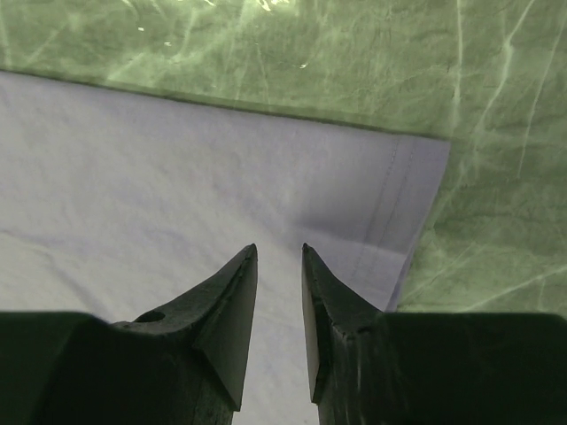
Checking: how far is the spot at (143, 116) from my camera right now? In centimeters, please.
17.1 centimeters
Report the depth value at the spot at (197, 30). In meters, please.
0.142 meters
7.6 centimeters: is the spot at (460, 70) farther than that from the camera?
yes
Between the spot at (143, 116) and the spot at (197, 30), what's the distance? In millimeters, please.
53 millimeters
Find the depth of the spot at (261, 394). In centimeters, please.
26.9 centimeters
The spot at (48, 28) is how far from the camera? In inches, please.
6.4 inches
